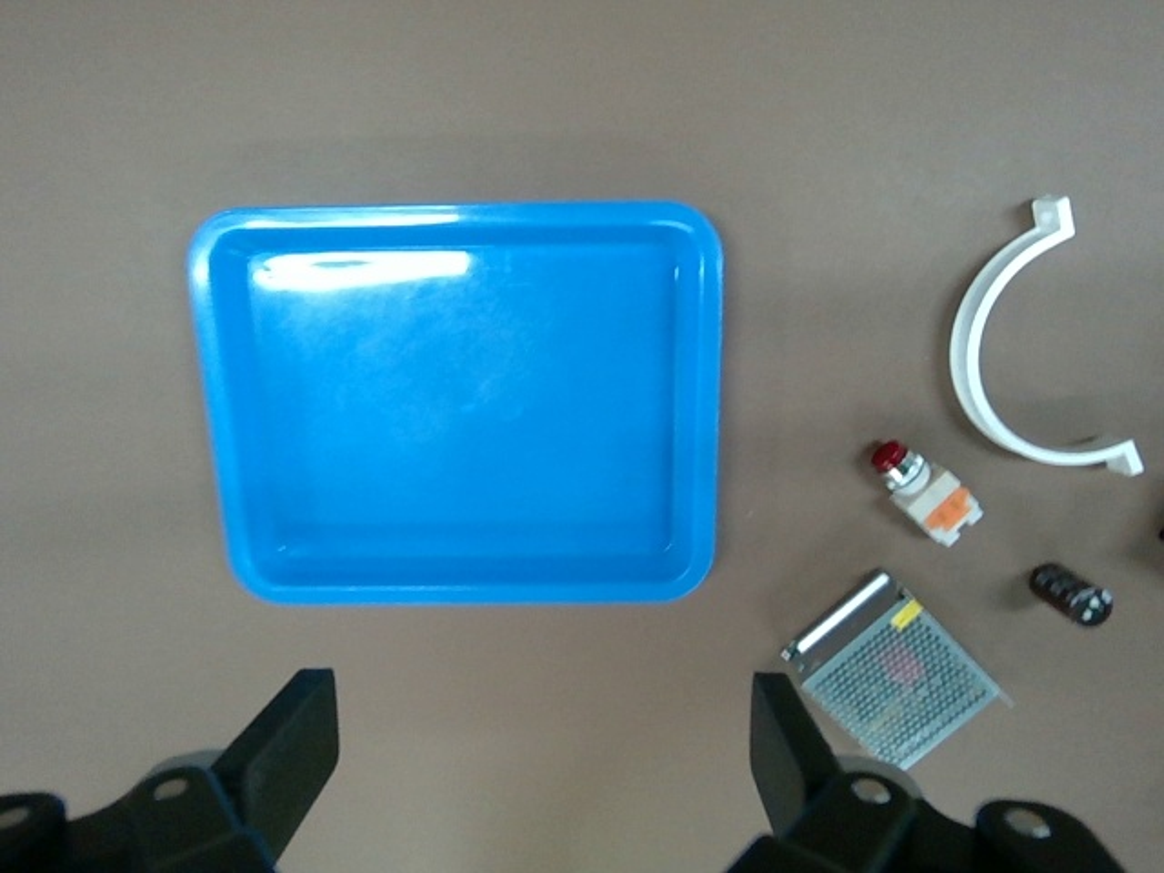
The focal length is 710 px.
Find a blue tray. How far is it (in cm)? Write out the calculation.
Position in the image: (462, 399)
Edge pixels: (210, 408), (717, 400)
Apparent size = sqrt((717 - 210)**2 + (408 - 400)**2) = 507 px
Real size ~ 33.2 cm
Depth = focal length * real size / apparent size = 710 * 33.2 / 507 = 46.5 cm
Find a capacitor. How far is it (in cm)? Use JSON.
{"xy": [1073, 595], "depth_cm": 47.6}
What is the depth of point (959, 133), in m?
0.45
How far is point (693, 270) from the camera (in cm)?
44.2
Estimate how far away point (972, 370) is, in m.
0.46
